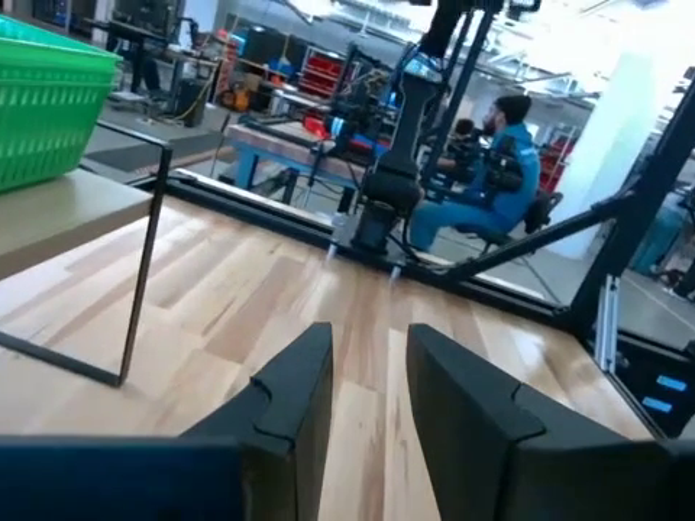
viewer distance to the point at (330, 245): 77.9 centimeters.
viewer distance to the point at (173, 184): 77.3 centimeters.
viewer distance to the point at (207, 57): 379.0 centimeters.
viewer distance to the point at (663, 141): 69.3 centimeters.
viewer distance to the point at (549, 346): 70.3 centimeters.
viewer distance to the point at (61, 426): 28.7 centimeters.
